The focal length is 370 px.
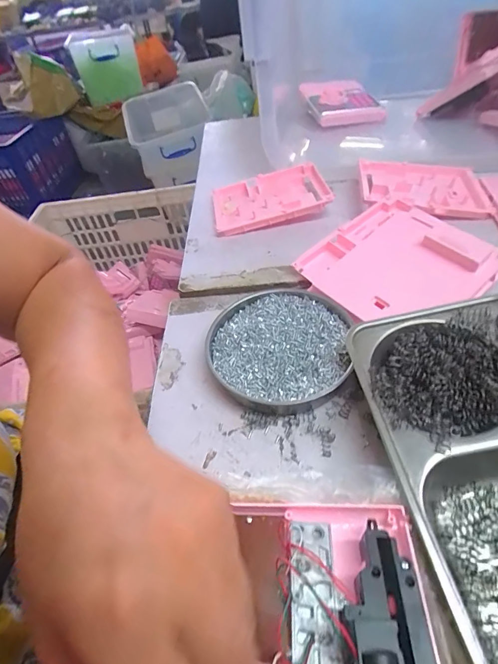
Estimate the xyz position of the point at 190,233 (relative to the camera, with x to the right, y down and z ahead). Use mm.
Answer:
(-81, -136, 512)

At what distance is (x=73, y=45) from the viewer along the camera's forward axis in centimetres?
196.6

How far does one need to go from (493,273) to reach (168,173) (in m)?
1.491

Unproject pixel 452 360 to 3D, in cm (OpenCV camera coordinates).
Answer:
(14.9, 2.1, 27.2)

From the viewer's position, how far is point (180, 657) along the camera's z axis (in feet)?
0.378

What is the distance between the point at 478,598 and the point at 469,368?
14.0cm

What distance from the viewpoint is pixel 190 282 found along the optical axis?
0.434m

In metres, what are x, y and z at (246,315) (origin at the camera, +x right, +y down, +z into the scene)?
(-0.003, -0.017, 0.374)

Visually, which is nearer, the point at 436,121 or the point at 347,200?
the point at 347,200

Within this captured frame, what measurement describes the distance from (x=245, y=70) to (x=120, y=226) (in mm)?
1449

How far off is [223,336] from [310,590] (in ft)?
0.709

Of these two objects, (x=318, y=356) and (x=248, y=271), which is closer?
(x=318, y=356)

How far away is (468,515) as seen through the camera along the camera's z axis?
23.8 cm

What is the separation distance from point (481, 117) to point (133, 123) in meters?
1.790

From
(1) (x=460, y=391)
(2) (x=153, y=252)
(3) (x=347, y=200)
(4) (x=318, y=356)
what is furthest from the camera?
(2) (x=153, y=252)

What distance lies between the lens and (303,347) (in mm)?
347

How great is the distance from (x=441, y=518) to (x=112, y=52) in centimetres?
257.7

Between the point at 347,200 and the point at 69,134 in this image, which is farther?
the point at 69,134

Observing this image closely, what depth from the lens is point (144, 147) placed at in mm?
1545

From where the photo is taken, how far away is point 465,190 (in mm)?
503

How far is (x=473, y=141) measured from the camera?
0.652 meters

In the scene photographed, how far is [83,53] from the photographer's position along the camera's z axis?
1.994 meters

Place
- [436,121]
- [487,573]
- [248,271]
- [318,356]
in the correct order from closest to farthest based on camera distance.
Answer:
1. [487,573]
2. [318,356]
3. [248,271]
4. [436,121]
